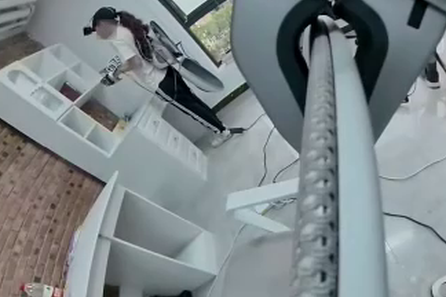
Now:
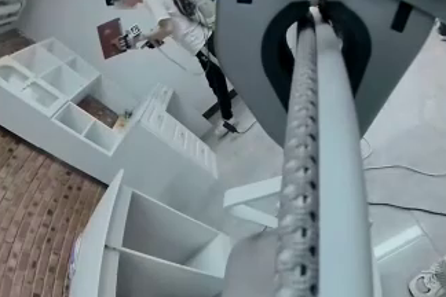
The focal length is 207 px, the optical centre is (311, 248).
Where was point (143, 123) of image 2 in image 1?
[140, 128]
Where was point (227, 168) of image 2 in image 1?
[217, 171]
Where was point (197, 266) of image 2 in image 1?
[183, 259]
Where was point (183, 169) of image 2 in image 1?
[175, 172]
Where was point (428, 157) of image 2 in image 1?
[391, 163]
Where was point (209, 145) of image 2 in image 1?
[202, 149]
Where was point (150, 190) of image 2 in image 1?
[143, 189]
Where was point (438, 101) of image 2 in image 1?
[408, 109]
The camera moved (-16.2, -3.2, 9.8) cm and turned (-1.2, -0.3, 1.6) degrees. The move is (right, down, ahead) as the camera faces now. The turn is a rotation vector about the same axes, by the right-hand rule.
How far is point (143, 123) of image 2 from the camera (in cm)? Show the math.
Match in image 1: (140, 128)
Lens distortion: too large to triangulate
Estimated depth: about 97.7 cm
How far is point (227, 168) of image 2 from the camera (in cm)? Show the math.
Match in image 1: (217, 171)
Lens distortion: too large to triangulate
Estimated depth: about 157.1 cm
